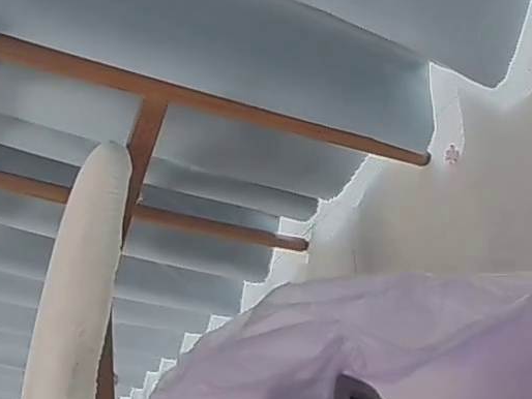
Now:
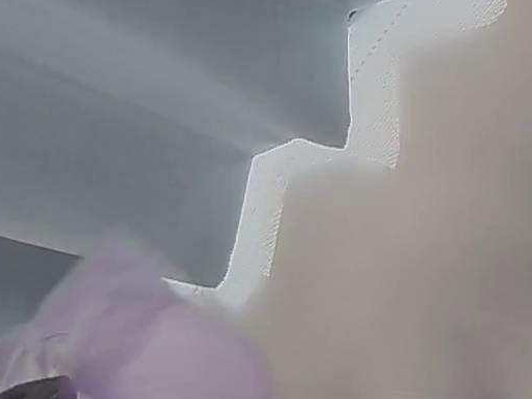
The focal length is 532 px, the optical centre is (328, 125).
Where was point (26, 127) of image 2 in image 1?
out of view
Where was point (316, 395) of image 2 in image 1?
out of view
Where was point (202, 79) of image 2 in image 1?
out of view
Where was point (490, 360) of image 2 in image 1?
out of view
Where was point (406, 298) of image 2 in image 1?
out of view
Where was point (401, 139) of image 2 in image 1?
out of view
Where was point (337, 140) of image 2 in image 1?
out of view
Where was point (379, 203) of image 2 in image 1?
out of view
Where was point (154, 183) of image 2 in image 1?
out of view
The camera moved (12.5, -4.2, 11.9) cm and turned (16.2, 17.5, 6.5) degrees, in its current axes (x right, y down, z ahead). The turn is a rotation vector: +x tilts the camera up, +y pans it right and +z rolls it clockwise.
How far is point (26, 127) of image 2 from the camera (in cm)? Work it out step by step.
In image 1: out of view, so can't triangulate
Depth ≈ 42.1 cm
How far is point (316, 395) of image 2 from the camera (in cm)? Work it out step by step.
In image 1: out of view, so can't triangulate
Depth ≈ 42.9 cm
